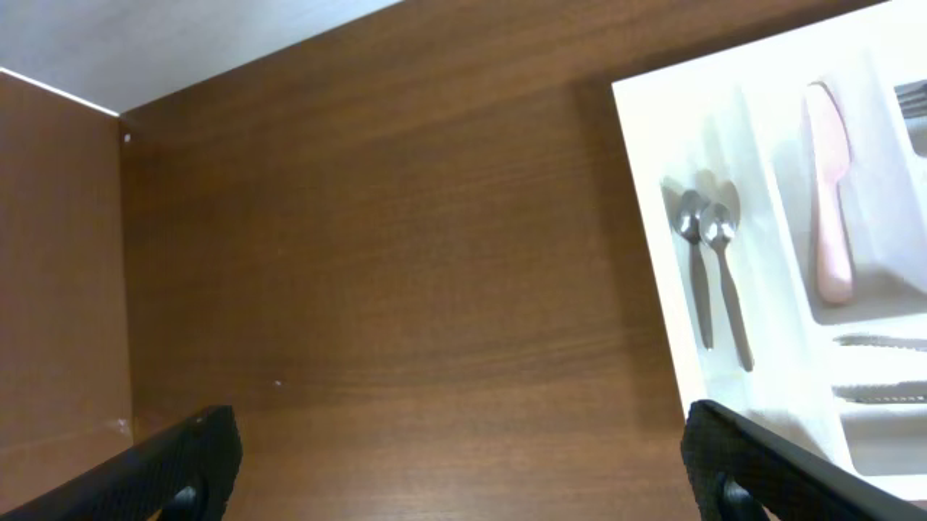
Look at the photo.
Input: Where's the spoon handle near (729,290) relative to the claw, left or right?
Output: right
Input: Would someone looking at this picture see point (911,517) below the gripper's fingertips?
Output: yes
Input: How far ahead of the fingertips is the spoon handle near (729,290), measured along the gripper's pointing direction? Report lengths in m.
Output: 0.269
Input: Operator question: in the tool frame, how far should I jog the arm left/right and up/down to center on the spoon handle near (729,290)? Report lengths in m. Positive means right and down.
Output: [0.221, 0.120]
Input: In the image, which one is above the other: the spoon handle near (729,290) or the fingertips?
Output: the spoon handle near (729,290)
